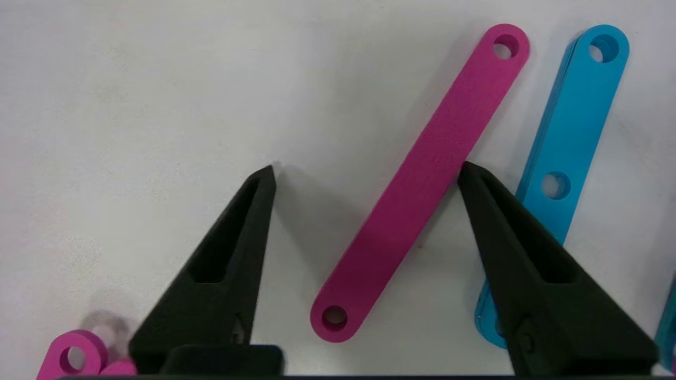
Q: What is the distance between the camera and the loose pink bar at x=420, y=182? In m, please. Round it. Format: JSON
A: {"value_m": 0.12}
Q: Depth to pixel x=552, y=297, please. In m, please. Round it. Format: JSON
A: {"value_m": 0.08}
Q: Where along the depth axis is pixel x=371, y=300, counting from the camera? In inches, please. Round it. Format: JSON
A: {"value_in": 5}
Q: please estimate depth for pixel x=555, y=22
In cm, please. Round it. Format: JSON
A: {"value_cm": 13}
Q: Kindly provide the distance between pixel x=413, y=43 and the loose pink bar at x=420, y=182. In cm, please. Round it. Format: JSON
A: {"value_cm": 5}
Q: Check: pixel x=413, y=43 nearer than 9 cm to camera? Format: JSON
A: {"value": false}
